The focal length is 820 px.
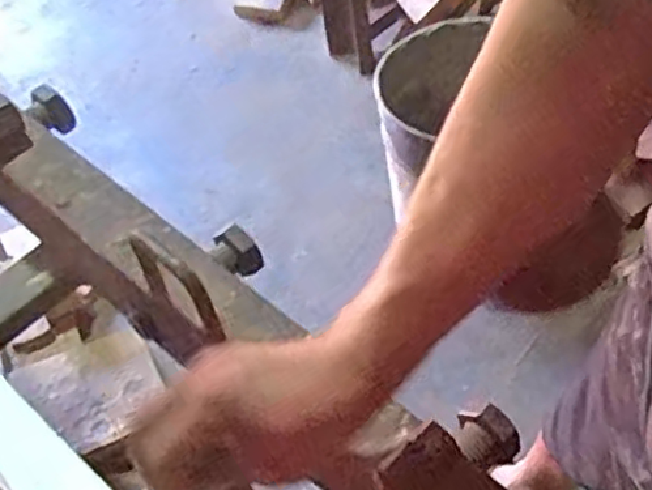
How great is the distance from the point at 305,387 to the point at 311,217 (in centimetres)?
125.5

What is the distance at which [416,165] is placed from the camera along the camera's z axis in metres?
1.24

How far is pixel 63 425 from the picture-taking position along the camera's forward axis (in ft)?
4.29

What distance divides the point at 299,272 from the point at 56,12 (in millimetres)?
982

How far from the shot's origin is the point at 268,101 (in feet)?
6.03

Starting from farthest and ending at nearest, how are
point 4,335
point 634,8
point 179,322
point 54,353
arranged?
point 54,353 → point 4,335 → point 179,322 → point 634,8

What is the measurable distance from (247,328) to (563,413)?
16.67 inches

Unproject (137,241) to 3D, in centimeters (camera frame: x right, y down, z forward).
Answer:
(-13.0, -0.3, 58.2)

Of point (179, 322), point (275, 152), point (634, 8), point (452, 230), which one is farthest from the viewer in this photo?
point (275, 152)

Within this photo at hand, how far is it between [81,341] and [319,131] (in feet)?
2.23

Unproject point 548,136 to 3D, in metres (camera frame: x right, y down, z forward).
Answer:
(0.108, -0.053, 0.393)

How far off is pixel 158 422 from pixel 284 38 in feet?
5.34

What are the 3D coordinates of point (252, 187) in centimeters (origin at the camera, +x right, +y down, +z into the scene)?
(-14.5, -11.5, 165.5)

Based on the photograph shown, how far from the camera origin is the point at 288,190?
1.68m

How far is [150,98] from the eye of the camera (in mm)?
1891

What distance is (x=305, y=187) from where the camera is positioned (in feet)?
5.56

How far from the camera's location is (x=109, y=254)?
2.070 ft

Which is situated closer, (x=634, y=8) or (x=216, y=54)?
(x=634, y=8)

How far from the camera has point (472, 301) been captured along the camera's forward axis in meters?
0.43

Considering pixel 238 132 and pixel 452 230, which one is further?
pixel 238 132

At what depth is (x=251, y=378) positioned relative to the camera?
0.43 m

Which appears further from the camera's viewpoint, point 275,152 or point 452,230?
point 275,152

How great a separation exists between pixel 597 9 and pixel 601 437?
1.637ft
